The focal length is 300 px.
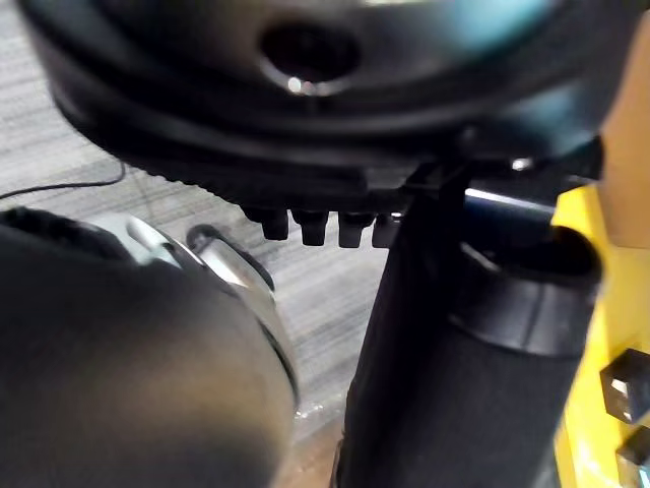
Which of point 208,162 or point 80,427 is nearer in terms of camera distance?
point 208,162

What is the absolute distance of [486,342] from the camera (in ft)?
0.171

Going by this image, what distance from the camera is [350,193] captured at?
0.231 ft

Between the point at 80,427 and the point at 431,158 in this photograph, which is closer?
the point at 431,158

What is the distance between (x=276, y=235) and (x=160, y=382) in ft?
0.243

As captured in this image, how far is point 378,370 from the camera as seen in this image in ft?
0.228

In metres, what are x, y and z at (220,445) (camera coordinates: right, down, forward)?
(-0.049, 0.074, 0.125)

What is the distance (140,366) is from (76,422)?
0.023 meters

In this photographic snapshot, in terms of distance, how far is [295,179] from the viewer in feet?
0.211

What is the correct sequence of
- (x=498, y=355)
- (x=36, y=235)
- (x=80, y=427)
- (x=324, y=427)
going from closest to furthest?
(x=498, y=355) → (x=80, y=427) → (x=36, y=235) → (x=324, y=427)

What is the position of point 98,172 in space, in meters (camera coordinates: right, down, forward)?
(-0.424, -0.160, 0.530)

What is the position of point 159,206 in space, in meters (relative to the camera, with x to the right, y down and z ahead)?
(-0.332, -0.105, 0.561)

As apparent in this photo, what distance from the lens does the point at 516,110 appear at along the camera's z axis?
4.8 centimetres

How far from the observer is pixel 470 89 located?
46 mm

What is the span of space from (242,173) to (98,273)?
3.61 inches

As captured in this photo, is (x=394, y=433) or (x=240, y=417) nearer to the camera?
(x=394, y=433)

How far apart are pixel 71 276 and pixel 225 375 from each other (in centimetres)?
7.0

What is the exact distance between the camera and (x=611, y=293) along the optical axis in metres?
0.647

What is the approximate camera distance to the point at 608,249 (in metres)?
0.620

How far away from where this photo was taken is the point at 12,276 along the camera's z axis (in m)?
0.095

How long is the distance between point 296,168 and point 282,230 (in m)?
0.083

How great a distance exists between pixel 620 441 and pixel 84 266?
111.2 centimetres

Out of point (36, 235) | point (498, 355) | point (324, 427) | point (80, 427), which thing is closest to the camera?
point (498, 355)
